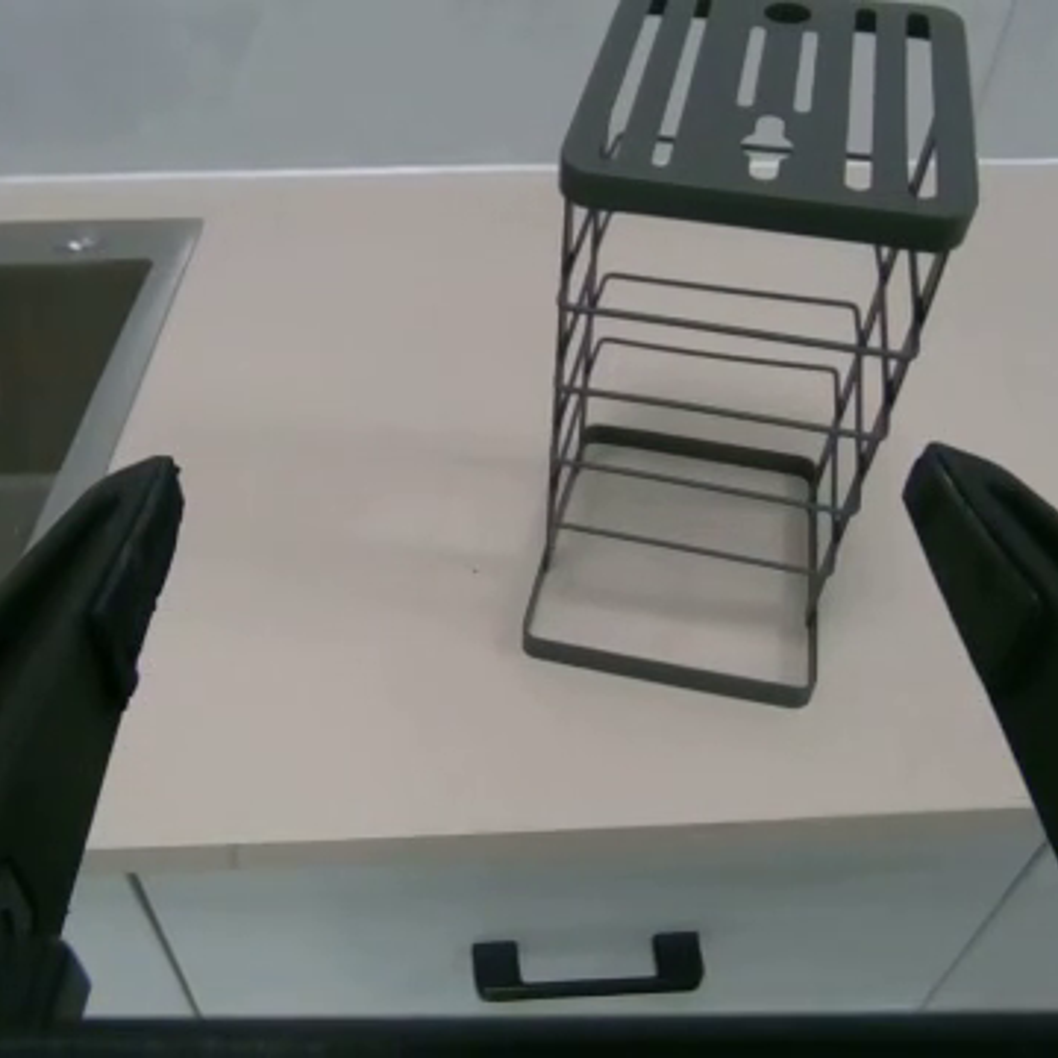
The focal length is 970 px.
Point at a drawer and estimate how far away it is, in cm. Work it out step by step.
Pixel: (833, 912)
Endpoints: (176, 954), (991, 909)
Size in pixels = √((991 − 176)² + (954 − 909)²) = 816 px
Actual size ≈ 35.0 cm
Depth = focal length × actual size ÷ size in pixels = 970 × 35.0 ÷ 816 = 41.6 cm
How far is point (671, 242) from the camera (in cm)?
65.1
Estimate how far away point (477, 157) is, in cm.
74.0
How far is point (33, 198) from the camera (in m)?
0.696
